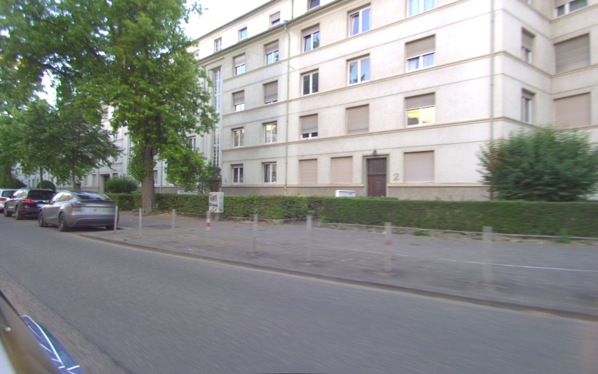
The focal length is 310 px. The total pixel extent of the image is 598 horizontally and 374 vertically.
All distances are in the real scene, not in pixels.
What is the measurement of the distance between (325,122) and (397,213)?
11172mm

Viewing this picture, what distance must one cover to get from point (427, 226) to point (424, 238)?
0.89 m

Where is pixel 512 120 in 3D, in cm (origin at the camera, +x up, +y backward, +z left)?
(300, -1475, -1036)

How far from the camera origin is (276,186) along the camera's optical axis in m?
22.9

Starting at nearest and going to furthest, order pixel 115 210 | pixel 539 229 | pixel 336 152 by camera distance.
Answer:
pixel 539 229 → pixel 115 210 → pixel 336 152

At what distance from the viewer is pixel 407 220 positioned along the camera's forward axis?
10367mm

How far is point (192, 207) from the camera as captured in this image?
672 inches

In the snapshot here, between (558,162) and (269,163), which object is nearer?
(558,162)

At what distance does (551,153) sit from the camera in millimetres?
9452

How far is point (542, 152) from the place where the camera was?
9754 millimetres

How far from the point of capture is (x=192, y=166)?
756 inches

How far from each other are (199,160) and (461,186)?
14.5 m

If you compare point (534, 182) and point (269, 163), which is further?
point (269, 163)

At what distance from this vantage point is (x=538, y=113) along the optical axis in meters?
16.3

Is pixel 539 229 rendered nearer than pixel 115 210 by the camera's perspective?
Yes

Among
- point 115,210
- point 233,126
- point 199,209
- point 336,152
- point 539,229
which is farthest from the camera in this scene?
point 233,126

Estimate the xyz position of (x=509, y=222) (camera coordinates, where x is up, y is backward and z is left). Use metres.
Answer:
(-1.05, -9.16, -6.35)

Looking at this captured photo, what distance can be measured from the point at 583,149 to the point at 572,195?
5.89 feet

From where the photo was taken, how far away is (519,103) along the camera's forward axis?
15.2 m

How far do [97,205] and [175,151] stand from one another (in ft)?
21.6

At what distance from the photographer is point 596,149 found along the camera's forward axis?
9.81m

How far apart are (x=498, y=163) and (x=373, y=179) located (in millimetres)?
7944

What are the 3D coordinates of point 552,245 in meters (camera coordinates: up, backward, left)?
(-1.49, -8.01, -6.66)
